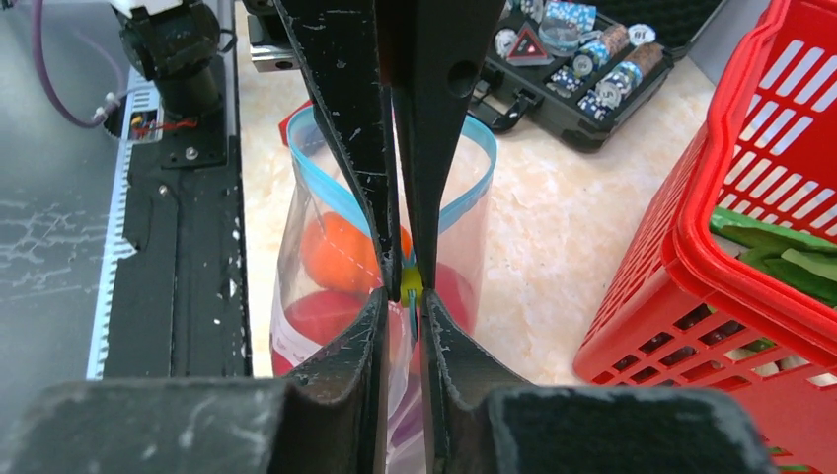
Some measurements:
fingertips to the red basket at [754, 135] along approach axis = 25.7 cm
the red basket offset left or right of the jaws = Right: 32.8 cm
